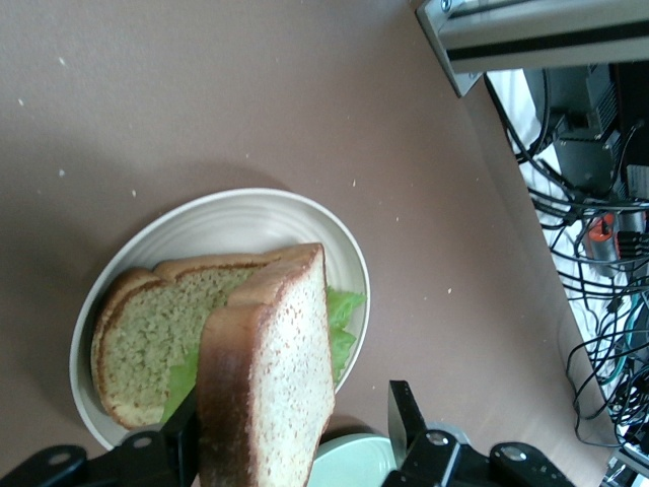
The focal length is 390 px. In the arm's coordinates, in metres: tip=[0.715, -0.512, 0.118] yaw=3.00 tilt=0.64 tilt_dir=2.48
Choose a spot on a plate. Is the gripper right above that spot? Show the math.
Plate: at (254, 218)
Spot straight below the gripper: (300, 393)
Error right in the picture ≈ 0.034 m, after correcting for the viewing angle (in raw pixels, the point is left of the landing spot)
Error up in the picture ≈ 0.041 m
Picture right, in the arm's axes = (cos(yaw), sin(yaw)) = (cos(3.00), sin(3.00)) = (-0.990, 0.141)
Picture up, in the arm's axes = (-sin(yaw), cos(yaw)) = (-0.141, -0.990)
Move = error right · picture right + error up · picture up = 0.034 · (-0.990, 0.141) + 0.041 · (-0.141, -0.990) = (-0.039, -0.036) m
Goal = tip + move = (0.715, -0.512) + (-0.039, -0.036) = (0.676, -0.548) m
Distance to move = √((-0.039)² + (-0.036)²) = 0.053 m
Lined up (within 0.02 m)? 0.053 ≥ 0.02, so no
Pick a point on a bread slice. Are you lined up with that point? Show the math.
Bread slice: at (265, 383)
Spot straight below the gripper: (300, 393)
Error right in the picture ≈ -0.023 m
Error up in the picture ≈ 0.031 m
Picture right, in the arm's axes = (cos(yaw), sin(yaw)) = (cos(3.00), sin(3.00)) = (-0.990, 0.141)
Picture up, in the arm's axes = (-sin(yaw), cos(yaw)) = (-0.141, -0.990)
Move = error right · picture right + error up · picture up = -0.023 · (-0.990, 0.141) + 0.031 · (-0.141, -0.990) = (0.018, -0.034) m
Goal = tip + move = (0.715, -0.512) + (0.018, -0.034) = (0.733, -0.546) m
Distance to move = √(0.018² + (-0.034)²) = 0.038 m
Lined up (within 0.02 m)? 0.038 ≥ 0.02, so no
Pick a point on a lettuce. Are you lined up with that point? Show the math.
Lettuce: at (341, 301)
Spot straight below the gripper: (300, 393)
Error right in the picture ≈ 0.086 m
Error up in the picture ≈ -0.027 m, after correcting for the viewing angle (in raw pixels, the point is above the landing spot)
Picture right, in the arm's axes = (cos(yaw), sin(yaw)) = (cos(3.00), sin(3.00)) = (-0.990, 0.141)
Picture up, in the arm's axes = (-sin(yaw), cos(yaw)) = (-0.141, -0.990)
Move = error right · picture right + error up · picture up = 0.086 · (-0.990, 0.141) + (-0.027) · (-0.141, -0.990) = (-0.081, 0.039) m
Goal = tip + move = (0.715, -0.512) + (-0.081, 0.039) = (0.634, -0.473) m
Distance to move = √((-0.081)² + 0.039²) = 0.090 m
Lined up (within 0.02 m)? 0.090 ≥ 0.02, so no
